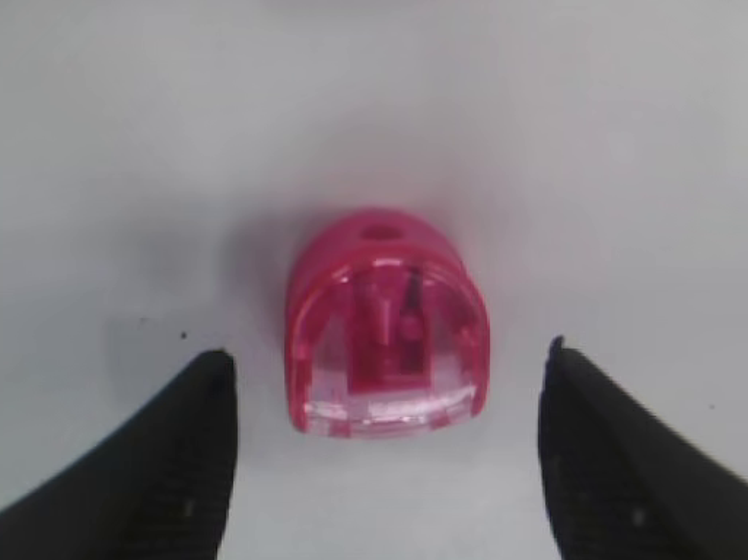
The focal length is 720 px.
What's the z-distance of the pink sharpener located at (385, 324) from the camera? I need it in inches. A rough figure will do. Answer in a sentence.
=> Seen from the camera, the pink sharpener located at (385, 324) lies at a depth of 5 inches.
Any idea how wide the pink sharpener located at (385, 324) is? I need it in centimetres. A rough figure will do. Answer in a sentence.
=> Measured across, the pink sharpener located at (385, 324) comes to 3 centimetres.
